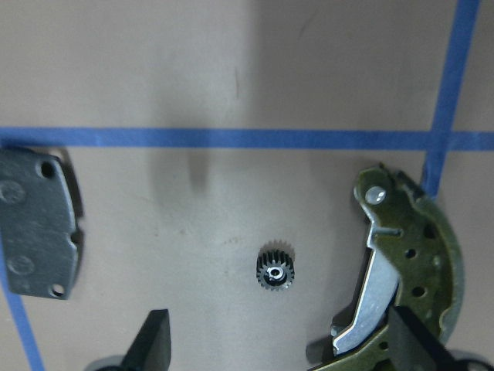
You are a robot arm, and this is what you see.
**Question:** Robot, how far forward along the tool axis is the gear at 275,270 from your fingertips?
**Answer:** About 4.6 centimetres.

